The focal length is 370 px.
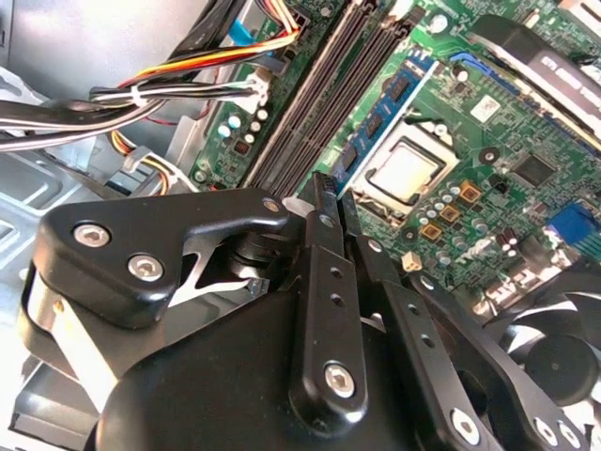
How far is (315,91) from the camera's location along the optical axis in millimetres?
213

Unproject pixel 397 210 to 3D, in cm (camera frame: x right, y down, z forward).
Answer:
(6.8, -0.8, 25.7)

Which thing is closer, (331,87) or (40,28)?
(331,87)

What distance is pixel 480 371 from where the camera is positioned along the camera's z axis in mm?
98

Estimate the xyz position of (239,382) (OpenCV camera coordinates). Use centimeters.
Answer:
(-1.0, 2.8, 6.5)

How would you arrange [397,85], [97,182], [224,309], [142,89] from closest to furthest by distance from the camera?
[397,85], [142,89], [97,182], [224,309]

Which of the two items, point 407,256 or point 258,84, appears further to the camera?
point 407,256

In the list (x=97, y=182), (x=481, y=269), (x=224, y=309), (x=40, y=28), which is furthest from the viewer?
(x=224, y=309)

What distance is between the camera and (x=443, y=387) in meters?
0.073

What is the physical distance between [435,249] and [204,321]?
198 millimetres

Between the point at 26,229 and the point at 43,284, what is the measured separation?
0.127 m

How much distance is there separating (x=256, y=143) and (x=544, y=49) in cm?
15.6

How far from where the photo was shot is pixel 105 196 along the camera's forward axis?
201 millimetres

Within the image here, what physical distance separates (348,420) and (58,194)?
26.6cm

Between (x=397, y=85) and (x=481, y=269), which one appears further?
(x=481, y=269)

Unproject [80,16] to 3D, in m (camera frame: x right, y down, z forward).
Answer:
(-0.135, -0.127, 0.227)

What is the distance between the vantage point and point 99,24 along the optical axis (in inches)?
9.01

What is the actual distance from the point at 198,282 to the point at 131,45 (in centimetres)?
19.7

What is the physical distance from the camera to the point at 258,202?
0.115 meters

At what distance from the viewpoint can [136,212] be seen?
86 millimetres

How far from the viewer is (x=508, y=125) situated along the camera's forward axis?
8.61 inches

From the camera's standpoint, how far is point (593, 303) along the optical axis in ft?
0.646

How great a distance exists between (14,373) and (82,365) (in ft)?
0.430
